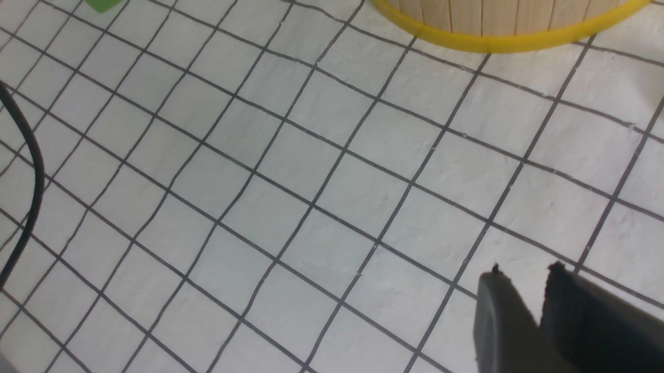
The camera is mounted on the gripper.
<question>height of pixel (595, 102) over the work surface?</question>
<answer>~0.0 centimeters</answer>
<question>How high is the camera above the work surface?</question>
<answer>~26.4 centimeters</answer>
